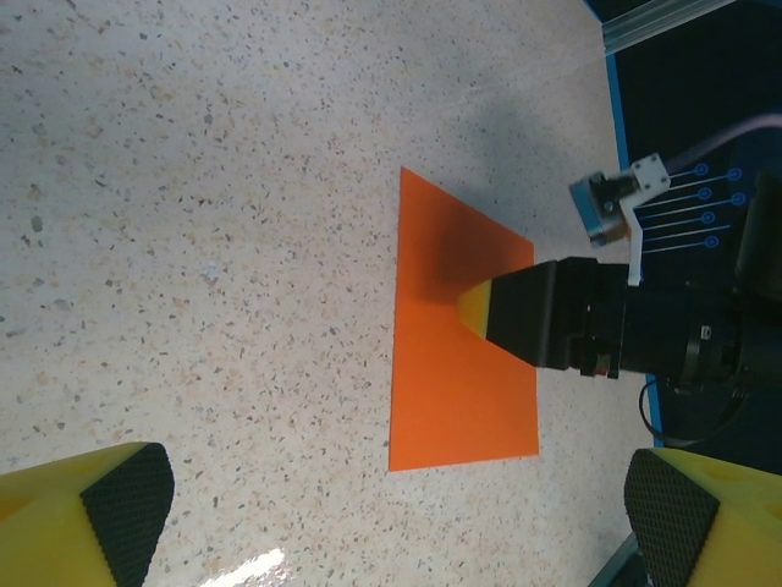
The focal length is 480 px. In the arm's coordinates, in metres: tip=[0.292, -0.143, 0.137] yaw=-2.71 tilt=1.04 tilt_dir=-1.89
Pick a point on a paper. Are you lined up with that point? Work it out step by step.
Paper: pixel (458, 404)
Where the gripper would land if it went straight down: (138, 432)
Offset right in the picture: about 0.211 m
Offset up in the picture: about 0.009 m
Picture right, in the arm's axes = (cos(yaw), sin(yaw)) = (cos(-2.71), sin(-2.71)) = (-0.908, -0.418)
Picture up, in the arm's axes = (-sin(yaw), cos(yaw)) = (0.418, -0.908)
Move = offset right * picture right + offset up * picture up = 0.211 * (-0.908, -0.418) + 0.009 * (0.418, -0.908) = (-0.188, -0.096) m
Target = tip + move = (0.292, -0.143) + (-0.188, -0.096) = (0.104, -0.239) m
Length of the move = sqrt((-0.188)^2 + (-0.096)^2) = 0.211 m
Lined up (within 0.02 m)? 0.211 >= 0.02, so no
